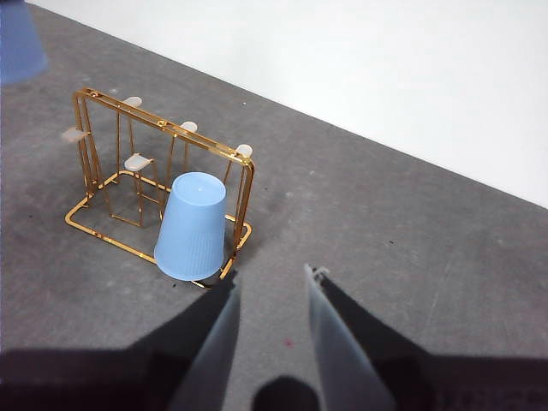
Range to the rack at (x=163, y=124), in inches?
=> about 16.7 in
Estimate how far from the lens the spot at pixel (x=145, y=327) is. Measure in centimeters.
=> about 43.6 cm
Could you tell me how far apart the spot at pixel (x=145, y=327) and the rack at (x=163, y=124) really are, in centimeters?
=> about 22.8 cm
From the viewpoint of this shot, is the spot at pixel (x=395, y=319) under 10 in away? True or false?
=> false
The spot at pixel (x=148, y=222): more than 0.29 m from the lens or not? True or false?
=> true
